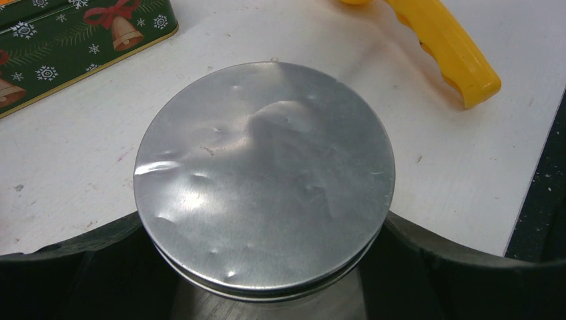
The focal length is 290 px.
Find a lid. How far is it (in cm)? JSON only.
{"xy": [264, 175], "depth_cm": 8.6}
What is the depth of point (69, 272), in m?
0.062
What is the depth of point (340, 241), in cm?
7.7
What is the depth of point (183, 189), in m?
0.084
